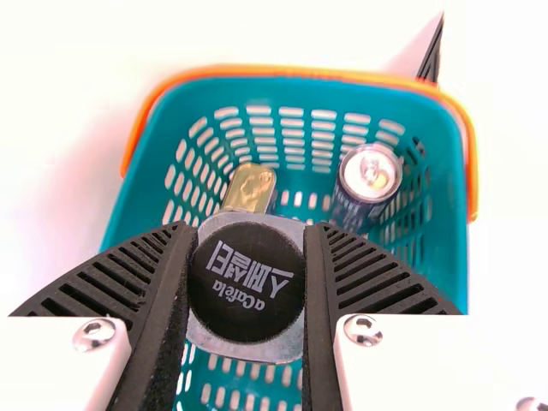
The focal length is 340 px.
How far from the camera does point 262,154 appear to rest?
0.426m

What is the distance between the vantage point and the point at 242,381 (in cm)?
39.6

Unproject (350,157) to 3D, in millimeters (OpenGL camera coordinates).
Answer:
(70, 39, -306)

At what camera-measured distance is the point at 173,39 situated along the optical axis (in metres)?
0.439

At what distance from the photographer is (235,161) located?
42.9cm

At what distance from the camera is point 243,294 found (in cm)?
10.4

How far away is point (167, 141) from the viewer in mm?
306

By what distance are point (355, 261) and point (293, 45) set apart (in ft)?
1.432

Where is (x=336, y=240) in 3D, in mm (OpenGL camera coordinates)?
(21, -13, -111)

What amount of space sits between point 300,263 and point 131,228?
0.205 m

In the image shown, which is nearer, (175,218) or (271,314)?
(271,314)

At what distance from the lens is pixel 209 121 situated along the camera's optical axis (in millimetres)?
352

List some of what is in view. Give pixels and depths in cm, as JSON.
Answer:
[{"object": "bottle", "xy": [247, 287], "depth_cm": 10.4}]

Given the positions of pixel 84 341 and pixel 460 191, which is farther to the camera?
pixel 460 191

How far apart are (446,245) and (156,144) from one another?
245mm

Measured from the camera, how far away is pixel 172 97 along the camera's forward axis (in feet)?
0.976

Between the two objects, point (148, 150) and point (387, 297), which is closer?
point (387, 297)

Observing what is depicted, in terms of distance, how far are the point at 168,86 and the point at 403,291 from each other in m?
0.281
